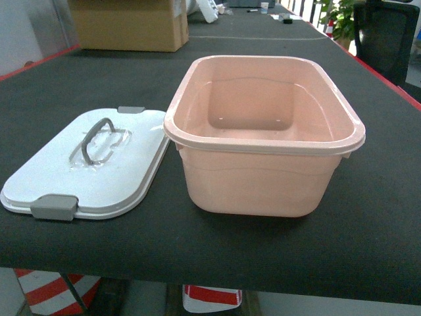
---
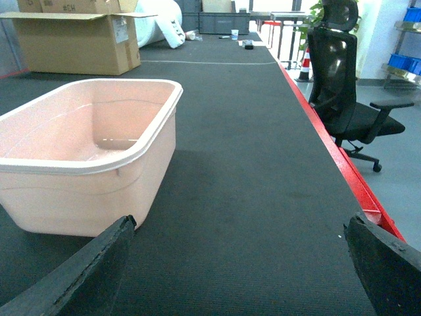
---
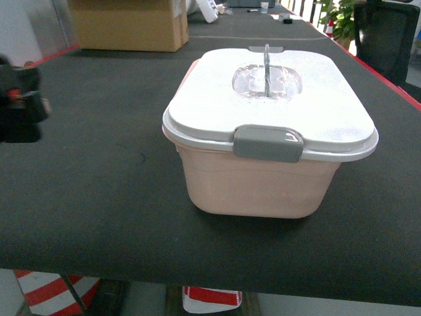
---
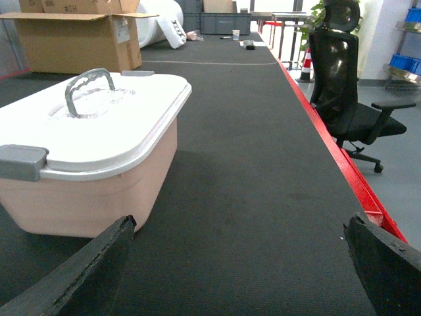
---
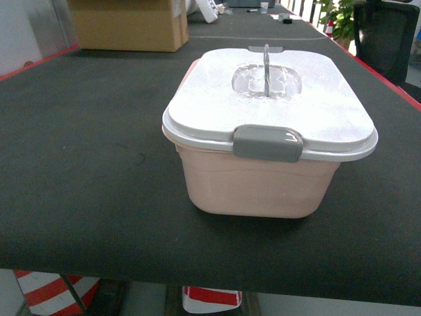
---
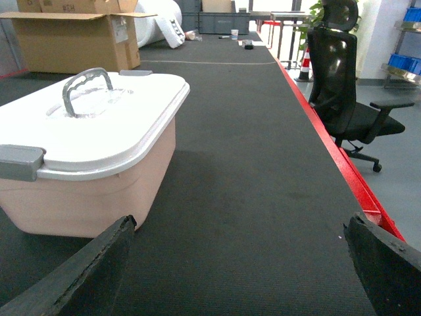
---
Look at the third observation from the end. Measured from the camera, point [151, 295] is 31.1 cm away.
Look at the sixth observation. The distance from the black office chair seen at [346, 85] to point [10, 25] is 175.9 cm.
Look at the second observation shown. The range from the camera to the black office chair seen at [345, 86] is 149.7 cm.
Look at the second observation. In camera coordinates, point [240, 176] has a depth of 51.2 cm.
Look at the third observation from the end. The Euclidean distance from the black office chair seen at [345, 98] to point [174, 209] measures 146.8 cm.
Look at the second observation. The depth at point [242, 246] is 36.8 cm.
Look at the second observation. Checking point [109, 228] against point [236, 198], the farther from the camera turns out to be point [236, 198].
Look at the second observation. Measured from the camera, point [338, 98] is 156.8 cm away.
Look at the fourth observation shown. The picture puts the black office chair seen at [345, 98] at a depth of 153.9 cm.
